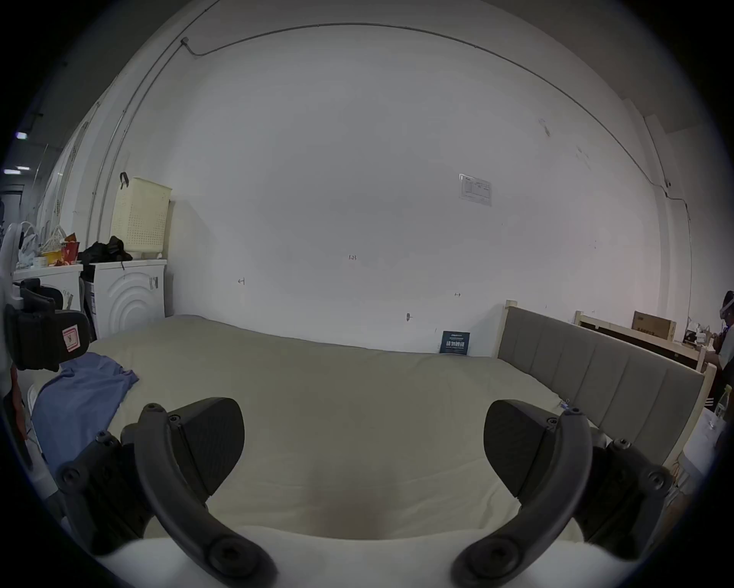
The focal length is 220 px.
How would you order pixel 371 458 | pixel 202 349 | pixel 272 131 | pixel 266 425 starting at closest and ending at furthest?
pixel 371 458 < pixel 266 425 < pixel 202 349 < pixel 272 131

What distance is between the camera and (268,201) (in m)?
1.081

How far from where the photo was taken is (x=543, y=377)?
0.678m

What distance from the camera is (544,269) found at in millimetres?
1145

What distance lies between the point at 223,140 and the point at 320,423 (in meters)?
1.707

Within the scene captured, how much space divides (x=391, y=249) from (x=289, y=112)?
1.120 metres

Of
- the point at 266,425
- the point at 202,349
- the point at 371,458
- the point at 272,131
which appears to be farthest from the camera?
the point at 272,131

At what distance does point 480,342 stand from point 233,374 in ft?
4.178

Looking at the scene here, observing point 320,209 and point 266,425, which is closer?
point 266,425

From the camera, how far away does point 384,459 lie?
1.285 feet

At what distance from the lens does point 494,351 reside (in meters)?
1.158

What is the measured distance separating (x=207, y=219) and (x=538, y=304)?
2227 mm

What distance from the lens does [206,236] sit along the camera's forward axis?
3.579ft

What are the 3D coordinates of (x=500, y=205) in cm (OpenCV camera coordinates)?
(82.0, -54.5, 109.7)

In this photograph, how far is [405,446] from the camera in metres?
0.436

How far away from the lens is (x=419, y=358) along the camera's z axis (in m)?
1.033

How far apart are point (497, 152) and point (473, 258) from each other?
77.3cm

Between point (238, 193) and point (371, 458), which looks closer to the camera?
point (371, 458)

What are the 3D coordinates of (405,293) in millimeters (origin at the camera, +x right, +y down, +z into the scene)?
(203, -8, 1147)

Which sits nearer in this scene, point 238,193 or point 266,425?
point 266,425

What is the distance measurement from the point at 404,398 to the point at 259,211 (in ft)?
3.859

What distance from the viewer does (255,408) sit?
49.0 centimetres

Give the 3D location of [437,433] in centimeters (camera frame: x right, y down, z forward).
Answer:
(18.6, 36.8, 48.2)
